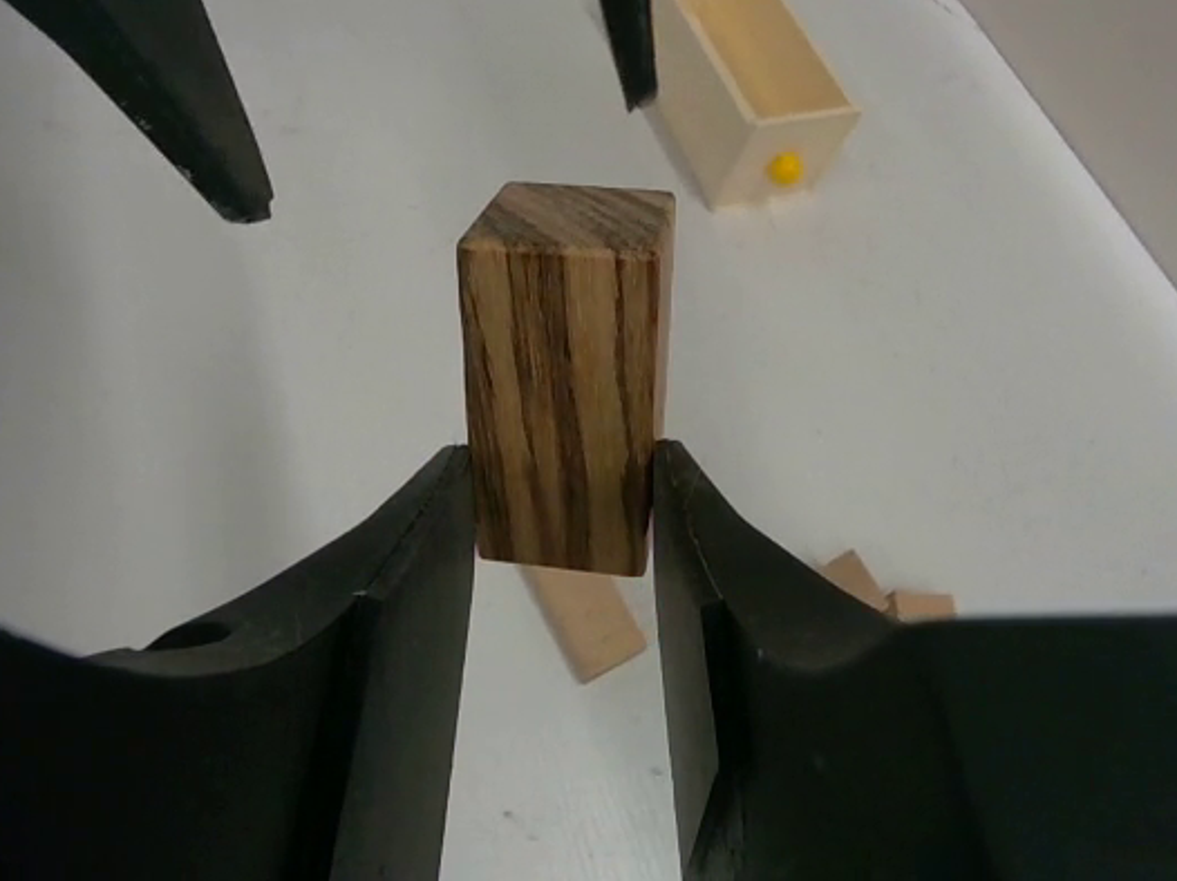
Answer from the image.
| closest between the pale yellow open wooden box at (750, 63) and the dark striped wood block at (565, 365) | the dark striped wood block |
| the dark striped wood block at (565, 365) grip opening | 3.1 centimeters |
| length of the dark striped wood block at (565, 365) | 6.5 centimeters |
